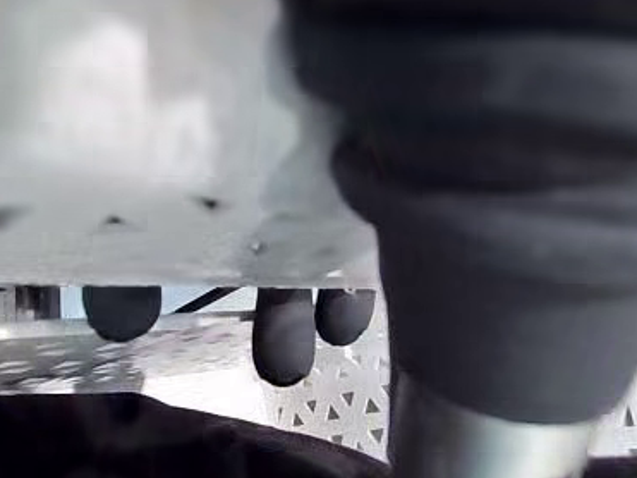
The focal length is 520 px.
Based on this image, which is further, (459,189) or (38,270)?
(38,270)

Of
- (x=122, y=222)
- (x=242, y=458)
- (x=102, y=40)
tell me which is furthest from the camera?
(x=242, y=458)

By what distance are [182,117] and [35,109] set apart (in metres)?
0.016

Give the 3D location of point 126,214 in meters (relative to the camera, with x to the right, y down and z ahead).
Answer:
(-0.029, -0.004, 0.075)

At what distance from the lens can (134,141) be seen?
6.2 cm

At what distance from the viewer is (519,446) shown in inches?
2.69

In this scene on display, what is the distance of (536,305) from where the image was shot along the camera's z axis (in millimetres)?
57

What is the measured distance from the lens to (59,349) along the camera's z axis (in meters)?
0.152

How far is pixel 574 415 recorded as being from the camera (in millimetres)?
66

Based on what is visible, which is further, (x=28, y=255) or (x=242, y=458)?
(x=242, y=458)

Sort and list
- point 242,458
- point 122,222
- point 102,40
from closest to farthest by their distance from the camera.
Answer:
point 102,40
point 122,222
point 242,458

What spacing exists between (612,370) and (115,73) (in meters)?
0.066

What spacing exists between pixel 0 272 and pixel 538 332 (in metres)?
0.078

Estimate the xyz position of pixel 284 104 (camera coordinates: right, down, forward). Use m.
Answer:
(-0.004, -0.016, 0.064)

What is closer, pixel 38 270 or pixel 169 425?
pixel 38 270

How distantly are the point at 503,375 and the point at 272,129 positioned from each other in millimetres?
42

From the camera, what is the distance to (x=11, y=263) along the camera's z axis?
0.078 m

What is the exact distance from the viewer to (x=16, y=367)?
159mm

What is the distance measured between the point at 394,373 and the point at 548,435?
0.068ft

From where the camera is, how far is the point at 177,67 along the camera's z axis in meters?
0.057

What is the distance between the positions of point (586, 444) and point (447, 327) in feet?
0.097

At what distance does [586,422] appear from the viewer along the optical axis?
2.71 inches

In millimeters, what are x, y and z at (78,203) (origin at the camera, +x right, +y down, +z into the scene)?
(-33, -5, 70)
